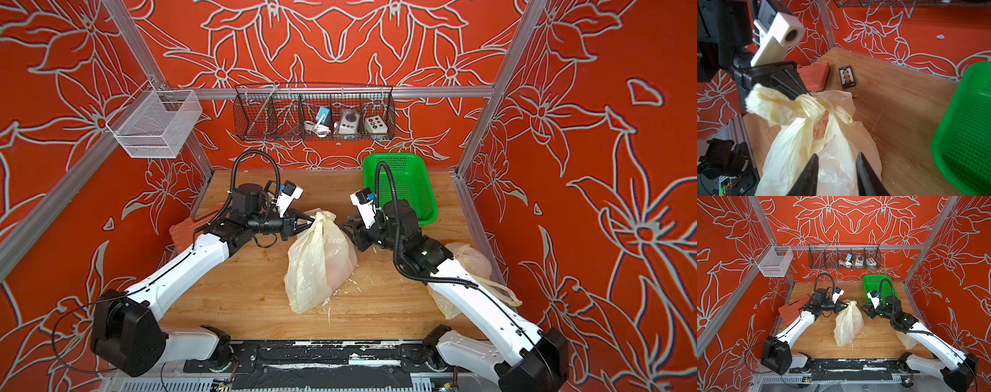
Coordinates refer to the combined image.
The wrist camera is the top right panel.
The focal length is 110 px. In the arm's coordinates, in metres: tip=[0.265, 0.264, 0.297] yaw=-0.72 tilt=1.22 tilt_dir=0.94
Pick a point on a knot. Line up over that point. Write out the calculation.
Knot: at (810, 105)
Going straight down, the gripper lands at: (861, 191)
Gap right in the picture ≈ -0.032 m
Gap up in the picture ≈ 0.053 m
Picture right, in the arm's axes = (cos(yaw), sin(yaw)) = (cos(-0.72), sin(-0.72)) = (0.752, -0.659)
Picture up, in the arm's axes = (-sin(yaw), cos(yaw)) = (0.659, 0.752)
Move = gap right × picture right + gap up × picture up = -0.032 × (0.752, -0.659) + 0.053 × (0.659, 0.752) = (0.011, 0.061) m
Goal = tip + move = (0.265, 0.264) + (0.011, 0.061) = (0.276, 0.325) m
Length of the move = √(0.011² + 0.061²) = 0.062 m
Lined up before moving (within 0.02 m)? 0.062 ≥ 0.02, so no
